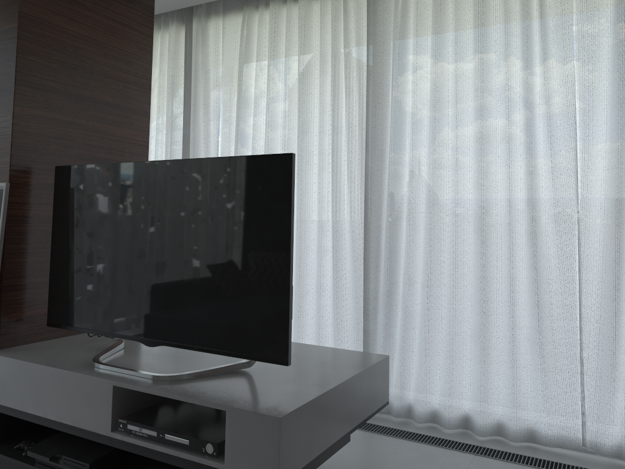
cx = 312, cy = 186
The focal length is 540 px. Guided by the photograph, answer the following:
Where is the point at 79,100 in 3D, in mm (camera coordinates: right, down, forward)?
(-1138, -418, 2627)

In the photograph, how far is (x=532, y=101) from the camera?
2.69 m

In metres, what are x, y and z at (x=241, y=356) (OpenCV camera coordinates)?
(-0.24, 0.58, 1.85)

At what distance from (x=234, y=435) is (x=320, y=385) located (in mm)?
360

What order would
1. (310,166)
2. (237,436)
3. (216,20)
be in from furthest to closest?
(216,20) > (310,166) > (237,436)

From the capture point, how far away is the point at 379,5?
3152mm

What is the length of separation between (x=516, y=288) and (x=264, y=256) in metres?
1.48

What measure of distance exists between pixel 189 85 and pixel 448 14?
6.15 ft

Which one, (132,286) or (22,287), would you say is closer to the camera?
(132,286)

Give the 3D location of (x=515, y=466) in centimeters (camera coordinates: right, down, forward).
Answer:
(90, 124, 239)

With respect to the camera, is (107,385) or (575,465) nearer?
(107,385)

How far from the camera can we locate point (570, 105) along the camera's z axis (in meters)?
2.62

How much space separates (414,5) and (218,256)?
6.38 feet

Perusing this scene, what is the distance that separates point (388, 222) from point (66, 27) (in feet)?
6.24

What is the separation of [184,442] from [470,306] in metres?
1.68

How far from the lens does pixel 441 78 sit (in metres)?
2.93

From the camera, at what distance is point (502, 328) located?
2.73m

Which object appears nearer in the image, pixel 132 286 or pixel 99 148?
pixel 132 286

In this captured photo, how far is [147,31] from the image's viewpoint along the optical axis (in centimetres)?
303

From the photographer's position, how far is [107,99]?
2.78 metres

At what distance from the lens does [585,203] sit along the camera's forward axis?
256cm

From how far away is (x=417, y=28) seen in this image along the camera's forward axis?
302cm

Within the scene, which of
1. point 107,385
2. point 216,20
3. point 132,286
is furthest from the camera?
point 216,20
